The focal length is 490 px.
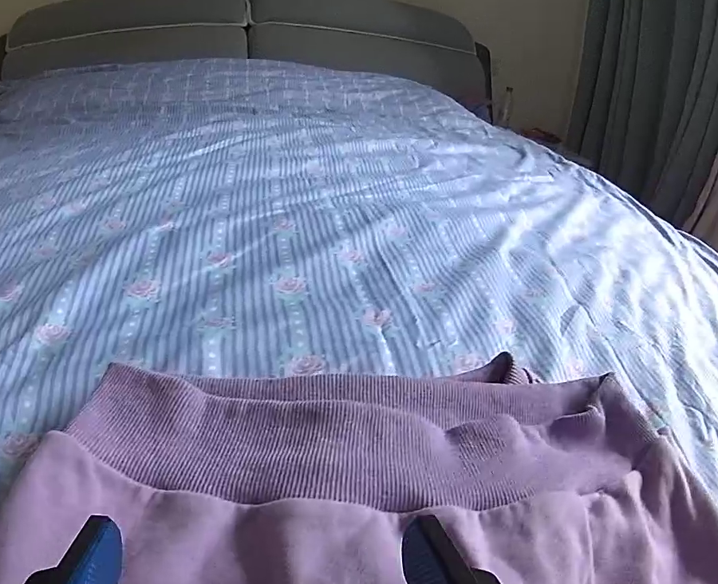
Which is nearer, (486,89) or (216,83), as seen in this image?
(216,83)

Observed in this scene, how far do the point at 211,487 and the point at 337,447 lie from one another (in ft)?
0.19

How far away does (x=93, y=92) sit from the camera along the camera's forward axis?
43.38 inches

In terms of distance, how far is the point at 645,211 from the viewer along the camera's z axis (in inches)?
37.92

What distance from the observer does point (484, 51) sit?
1.87 m

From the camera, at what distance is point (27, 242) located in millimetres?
358

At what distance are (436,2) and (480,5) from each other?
0.21m

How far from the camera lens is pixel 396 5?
172.7 centimetres

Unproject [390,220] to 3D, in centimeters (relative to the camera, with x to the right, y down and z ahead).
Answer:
(3.1, -6.8, 46.5)

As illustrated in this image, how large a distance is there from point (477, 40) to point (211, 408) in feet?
7.45

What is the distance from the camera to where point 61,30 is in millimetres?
1372

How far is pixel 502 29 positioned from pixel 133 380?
2351 millimetres

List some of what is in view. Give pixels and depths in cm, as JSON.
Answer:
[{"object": "bed", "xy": [267, 215], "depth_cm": 43.9}, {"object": "folded purple sweater", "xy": [330, 572], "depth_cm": 14.9}]

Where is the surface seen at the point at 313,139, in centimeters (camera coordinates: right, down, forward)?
(-6.3, -24.8, 76.4)

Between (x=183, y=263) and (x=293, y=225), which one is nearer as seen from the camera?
(x=183, y=263)

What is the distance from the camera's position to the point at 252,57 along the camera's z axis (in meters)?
1.57

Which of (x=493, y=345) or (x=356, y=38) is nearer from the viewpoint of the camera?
(x=493, y=345)

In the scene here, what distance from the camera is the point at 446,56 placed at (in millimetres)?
1762
